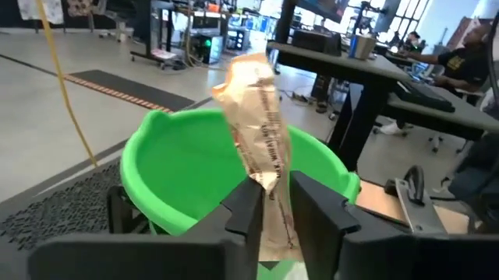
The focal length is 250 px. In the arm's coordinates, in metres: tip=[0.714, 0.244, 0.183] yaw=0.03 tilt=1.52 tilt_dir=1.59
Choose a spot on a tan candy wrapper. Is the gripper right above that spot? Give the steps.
Tan candy wrapper: pixel (258, 133)
Spot straight below the gripper: (274, 186)
Offset right in the image ~ -0.012 m
Offset up in the image ~ -0.005 m (as if seen from straight overhead; perspective puts the point's pixel above the landing spot)
Image right, in the arm's axes = (cos(yaw), sin(yaw)) = (cos(0.03), sin(0.03)) = (1.000, 0.030)
Image up, in the arm's axes = (-sin(yaw), cos(yaw)) = (-0.030, 1.000)
Move = offset right * image right + offset up * image up = -0.012 * (1.000, 0.030) + (-0.005) * (-0.030, 1.000) = (-0.012, -0.005) m
Goal = tip + move = (0.714, 0.244) + (-0.012, -0.005) = (0.702, 0.239) m
Distance to move = sqrt((-0.012)**2 + (-0.005)**2) = 0.013 m
Lined up (within 0.02 m)? 0.013 < 0.02, so yes
